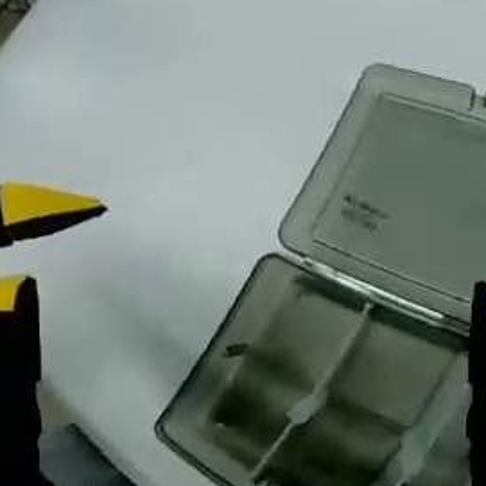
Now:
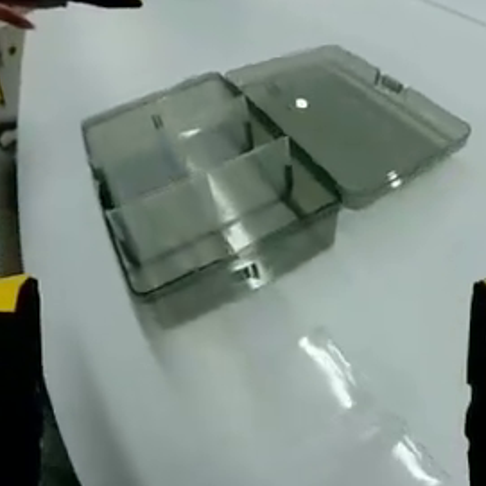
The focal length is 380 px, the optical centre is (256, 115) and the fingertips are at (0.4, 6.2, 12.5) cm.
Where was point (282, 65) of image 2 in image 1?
[339, 159]
